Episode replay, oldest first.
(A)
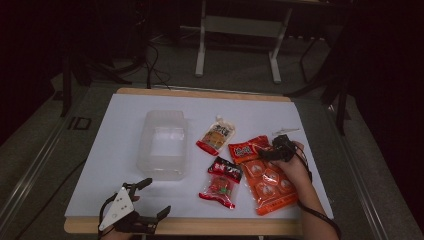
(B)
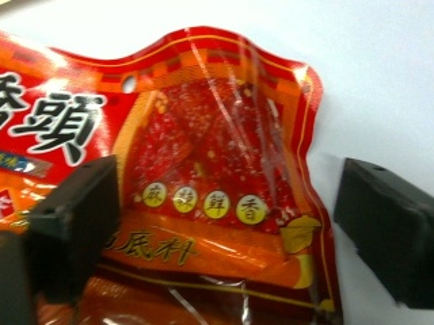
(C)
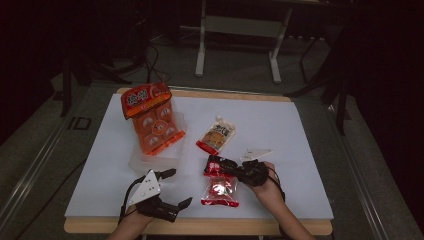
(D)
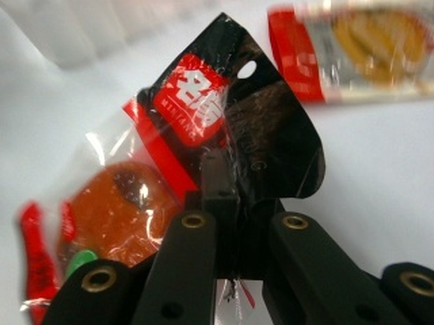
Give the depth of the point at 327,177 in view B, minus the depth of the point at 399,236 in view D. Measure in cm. -3.4
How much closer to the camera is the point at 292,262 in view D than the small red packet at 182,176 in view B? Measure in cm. 2.8
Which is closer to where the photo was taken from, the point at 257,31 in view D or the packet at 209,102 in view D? packet at 209,102 in view D
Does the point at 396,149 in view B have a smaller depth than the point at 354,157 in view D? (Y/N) Y.
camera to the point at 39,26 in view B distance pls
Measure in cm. 13.6
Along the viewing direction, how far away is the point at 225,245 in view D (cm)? 8.2
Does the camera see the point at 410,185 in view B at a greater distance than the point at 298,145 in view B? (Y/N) N.
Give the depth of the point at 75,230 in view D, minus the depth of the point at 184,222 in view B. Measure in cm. 3.6
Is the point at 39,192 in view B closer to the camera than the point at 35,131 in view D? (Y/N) Y.
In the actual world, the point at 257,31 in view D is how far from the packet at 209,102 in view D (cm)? 14.4
